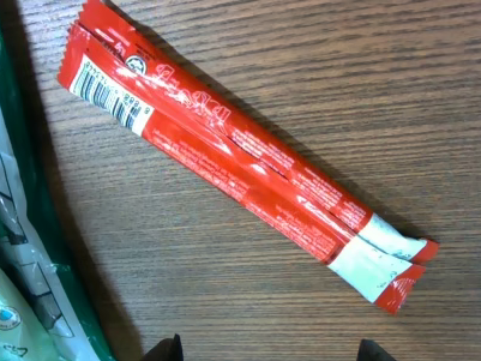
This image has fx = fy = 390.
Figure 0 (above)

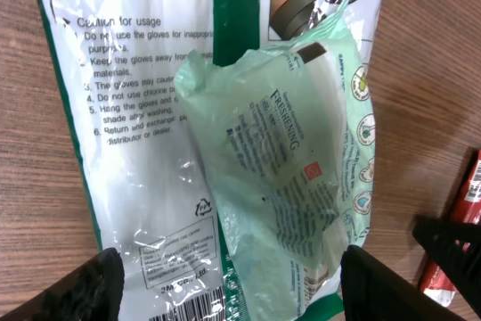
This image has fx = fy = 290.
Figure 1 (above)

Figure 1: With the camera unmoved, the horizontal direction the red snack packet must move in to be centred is left.
